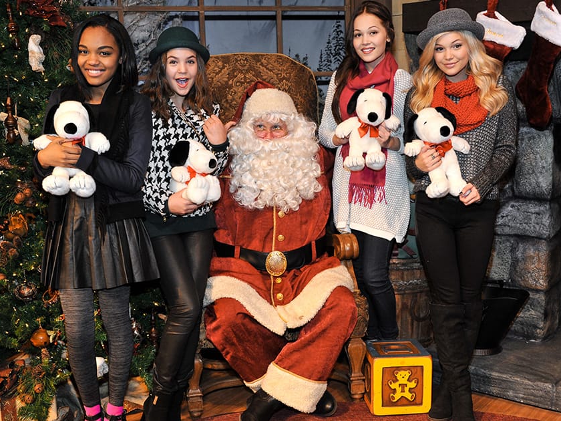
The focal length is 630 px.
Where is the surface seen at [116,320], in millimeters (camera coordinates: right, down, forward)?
(-650, 435, 2476)

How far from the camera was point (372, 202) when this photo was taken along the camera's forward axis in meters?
2.89

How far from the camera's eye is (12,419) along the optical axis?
105 inches

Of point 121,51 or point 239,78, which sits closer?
point 121,51

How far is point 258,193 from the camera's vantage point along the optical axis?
9.55ft

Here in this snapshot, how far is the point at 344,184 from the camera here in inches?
117

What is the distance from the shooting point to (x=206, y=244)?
8.67 ft

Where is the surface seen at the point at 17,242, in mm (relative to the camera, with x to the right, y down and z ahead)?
(-1116, 135, 2640)

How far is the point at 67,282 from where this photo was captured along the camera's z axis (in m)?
2.31

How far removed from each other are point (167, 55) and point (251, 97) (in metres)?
0.55

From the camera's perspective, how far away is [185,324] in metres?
2.52

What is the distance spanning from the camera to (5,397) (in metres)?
2.67

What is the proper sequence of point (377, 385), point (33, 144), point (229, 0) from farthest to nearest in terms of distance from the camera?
point (229, 0)
point (377, 385)
point (33, 144)

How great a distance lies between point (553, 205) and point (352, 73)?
1.33 m

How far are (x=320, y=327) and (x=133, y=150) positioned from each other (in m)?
1.08

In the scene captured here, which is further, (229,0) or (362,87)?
(229,0)

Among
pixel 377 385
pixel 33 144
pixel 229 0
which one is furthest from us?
pixel 229 0

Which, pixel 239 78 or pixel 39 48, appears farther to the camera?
pixel 239 78

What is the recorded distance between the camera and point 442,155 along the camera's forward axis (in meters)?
2.59

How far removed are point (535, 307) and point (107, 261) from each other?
236 cm

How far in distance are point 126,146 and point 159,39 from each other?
1.69 ft

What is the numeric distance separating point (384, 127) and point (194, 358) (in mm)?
1287

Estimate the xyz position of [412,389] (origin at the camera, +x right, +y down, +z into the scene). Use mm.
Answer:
(597, 813, 2875)
